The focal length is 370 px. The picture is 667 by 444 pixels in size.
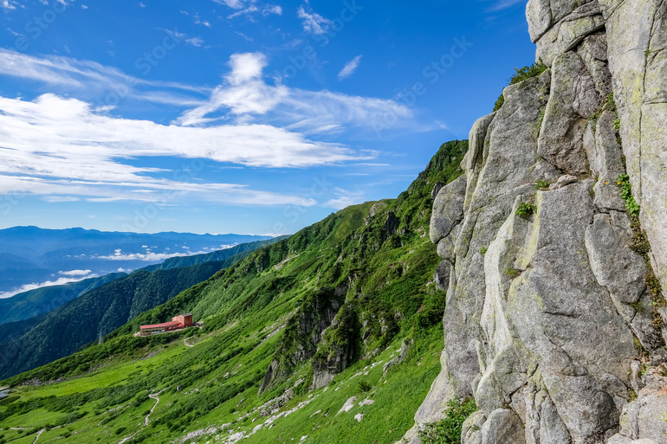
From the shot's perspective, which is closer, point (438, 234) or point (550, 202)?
point (550, 202)

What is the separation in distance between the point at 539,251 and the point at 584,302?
2.80 m

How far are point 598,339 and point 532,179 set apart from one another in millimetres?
9206

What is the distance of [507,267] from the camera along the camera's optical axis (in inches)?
725

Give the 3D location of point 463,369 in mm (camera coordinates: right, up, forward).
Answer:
(9042, -10193, 24688)

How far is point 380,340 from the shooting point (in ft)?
185

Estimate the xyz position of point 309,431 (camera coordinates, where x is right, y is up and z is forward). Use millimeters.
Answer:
(-2396, -22925, 40365)

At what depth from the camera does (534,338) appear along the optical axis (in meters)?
15.9

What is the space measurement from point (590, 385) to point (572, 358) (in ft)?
3.73

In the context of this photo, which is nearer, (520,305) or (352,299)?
(520,305)

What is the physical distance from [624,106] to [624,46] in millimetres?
2944

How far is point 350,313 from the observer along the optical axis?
67604mm

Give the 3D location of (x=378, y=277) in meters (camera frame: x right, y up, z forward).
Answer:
(10.08, -11.91, 77.93)

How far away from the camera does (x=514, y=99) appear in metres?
22.0

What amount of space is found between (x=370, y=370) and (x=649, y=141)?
4245 centimetres

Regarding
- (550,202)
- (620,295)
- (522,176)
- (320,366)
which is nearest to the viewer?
(620,295)

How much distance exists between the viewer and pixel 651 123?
13.8 meters

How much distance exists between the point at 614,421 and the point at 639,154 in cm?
1077

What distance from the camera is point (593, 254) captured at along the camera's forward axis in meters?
15.0

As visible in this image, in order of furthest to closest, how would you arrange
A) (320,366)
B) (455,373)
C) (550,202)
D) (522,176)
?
(320,366) > (455,373) > (522,176) > (550,202)

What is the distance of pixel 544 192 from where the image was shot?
1754cm

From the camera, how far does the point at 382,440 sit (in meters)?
29.5
